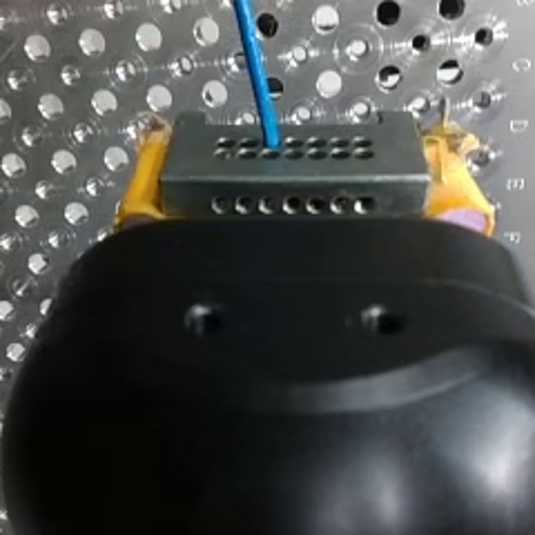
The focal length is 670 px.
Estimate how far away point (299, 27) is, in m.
0.225
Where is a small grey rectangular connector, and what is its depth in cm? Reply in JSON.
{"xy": [346, 170], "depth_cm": 11.9}
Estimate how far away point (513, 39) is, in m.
0.220
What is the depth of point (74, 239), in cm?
26.6
